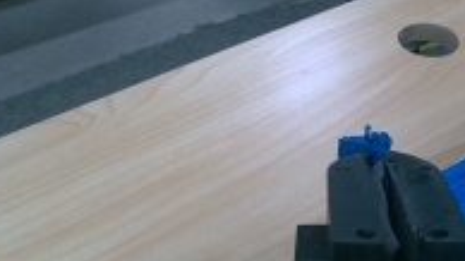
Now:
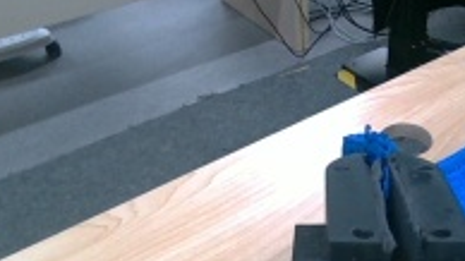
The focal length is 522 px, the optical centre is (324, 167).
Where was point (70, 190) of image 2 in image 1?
hidden
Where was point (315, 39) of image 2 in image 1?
out of view
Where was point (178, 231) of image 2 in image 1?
[162, 130]
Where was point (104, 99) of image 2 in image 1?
[94, 26]
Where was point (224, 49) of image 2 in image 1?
out of view
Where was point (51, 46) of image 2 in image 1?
out of view
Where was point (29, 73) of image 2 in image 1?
out of view
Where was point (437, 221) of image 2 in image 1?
on the gripper
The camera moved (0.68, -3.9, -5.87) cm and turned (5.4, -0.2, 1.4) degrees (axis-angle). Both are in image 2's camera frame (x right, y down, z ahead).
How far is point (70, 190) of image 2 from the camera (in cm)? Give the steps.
Same point in image 1: hidden, so can't triangulate
Depth by eye ≈ 127.6 cm
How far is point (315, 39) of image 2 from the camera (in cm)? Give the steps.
Same point in image 1: out of view, so can't triangulate
Depth by eye ≈ 184.2 cm
